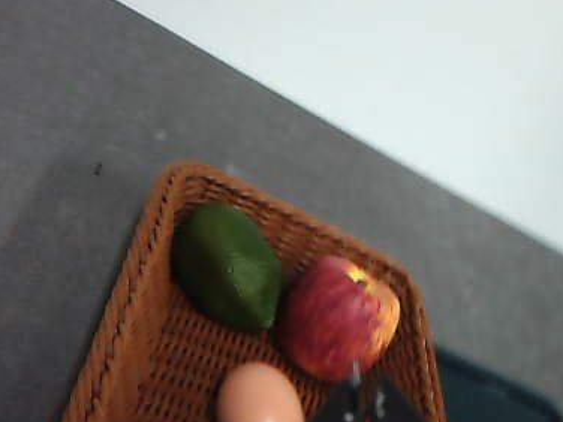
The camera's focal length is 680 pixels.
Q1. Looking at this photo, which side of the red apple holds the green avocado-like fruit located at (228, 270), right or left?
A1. Left

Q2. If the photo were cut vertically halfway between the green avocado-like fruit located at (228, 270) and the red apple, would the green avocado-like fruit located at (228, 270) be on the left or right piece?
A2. Left

